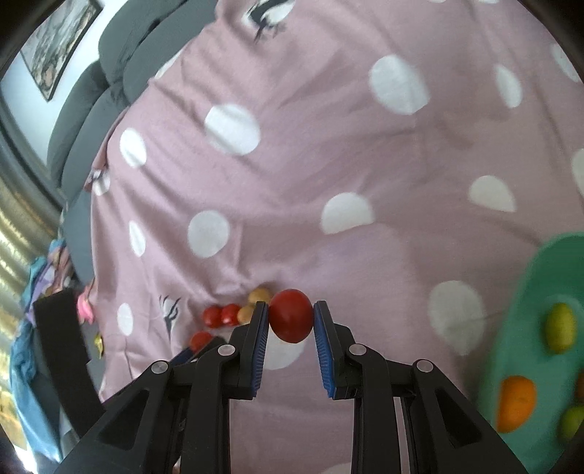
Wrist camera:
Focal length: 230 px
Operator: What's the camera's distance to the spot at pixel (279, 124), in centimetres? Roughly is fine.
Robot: About 22cm.
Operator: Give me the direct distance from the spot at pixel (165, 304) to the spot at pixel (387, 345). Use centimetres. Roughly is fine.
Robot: I get 31cm.
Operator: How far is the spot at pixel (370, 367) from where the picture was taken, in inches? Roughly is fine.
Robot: Roughly 3in.
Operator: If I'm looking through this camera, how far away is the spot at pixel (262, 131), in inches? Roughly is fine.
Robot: It's roughly 9in from the lens.
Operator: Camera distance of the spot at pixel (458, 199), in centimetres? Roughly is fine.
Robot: Estimated at 22cm.
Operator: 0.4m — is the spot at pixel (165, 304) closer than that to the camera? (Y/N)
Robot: Y
